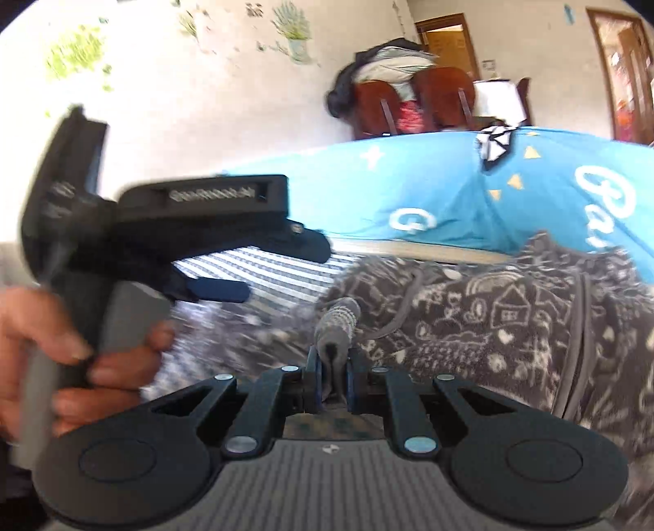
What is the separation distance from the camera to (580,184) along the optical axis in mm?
266

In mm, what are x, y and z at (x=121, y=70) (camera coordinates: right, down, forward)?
(-839, -819, 842)

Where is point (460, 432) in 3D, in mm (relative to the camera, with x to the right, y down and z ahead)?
(31, 38, 58)

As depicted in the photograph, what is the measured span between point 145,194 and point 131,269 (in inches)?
1.82

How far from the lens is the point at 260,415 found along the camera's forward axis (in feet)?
0.21

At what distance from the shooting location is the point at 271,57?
136.9cm

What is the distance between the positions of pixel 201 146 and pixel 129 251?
128.9cm

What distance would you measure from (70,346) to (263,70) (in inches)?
65.28

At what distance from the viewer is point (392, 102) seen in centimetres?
153.2

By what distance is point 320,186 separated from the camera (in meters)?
0.58

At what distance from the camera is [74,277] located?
0.377 ft

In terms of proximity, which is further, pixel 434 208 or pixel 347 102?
pixel 347 102

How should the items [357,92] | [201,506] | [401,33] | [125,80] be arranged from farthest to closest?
[401,33], [357,92], [125,80], [201,506]

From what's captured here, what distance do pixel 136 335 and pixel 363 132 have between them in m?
1.85

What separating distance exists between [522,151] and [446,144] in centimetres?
11.4

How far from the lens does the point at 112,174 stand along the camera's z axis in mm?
939

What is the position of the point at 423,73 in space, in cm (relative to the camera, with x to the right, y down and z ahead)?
(50.4, -102.3, 132.5)

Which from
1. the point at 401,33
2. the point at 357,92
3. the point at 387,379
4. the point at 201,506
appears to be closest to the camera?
the point at 201,506

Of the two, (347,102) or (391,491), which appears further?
(347,102)

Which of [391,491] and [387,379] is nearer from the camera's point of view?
[391,491]

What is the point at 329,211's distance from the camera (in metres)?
0.57

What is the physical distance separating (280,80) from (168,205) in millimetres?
1673

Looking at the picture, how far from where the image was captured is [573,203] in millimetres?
279
